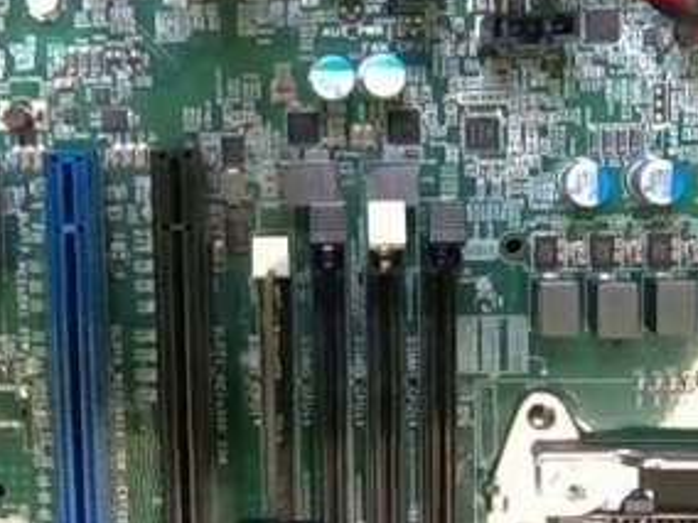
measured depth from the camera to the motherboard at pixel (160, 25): 182 millimeters
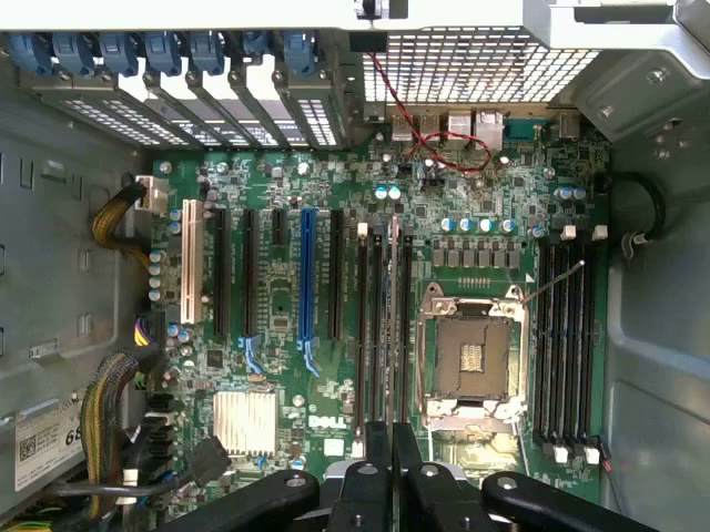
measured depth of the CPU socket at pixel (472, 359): 305 millimeters
